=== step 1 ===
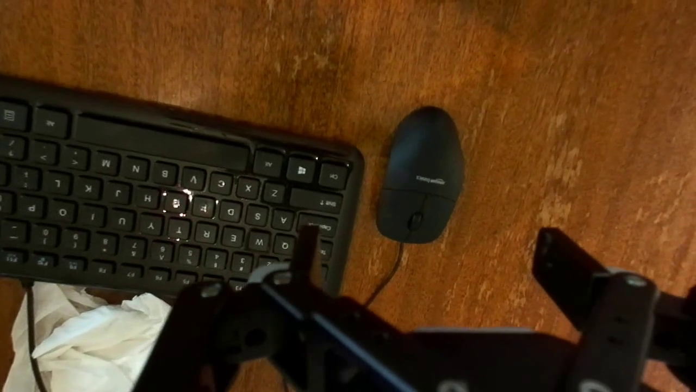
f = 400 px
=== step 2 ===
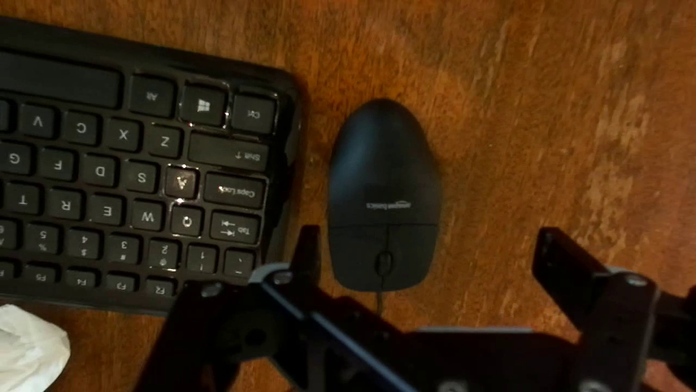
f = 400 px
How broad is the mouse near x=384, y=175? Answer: 59 mm
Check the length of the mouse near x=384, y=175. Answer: 103 mm
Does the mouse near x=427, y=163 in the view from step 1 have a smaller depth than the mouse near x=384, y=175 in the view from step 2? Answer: no
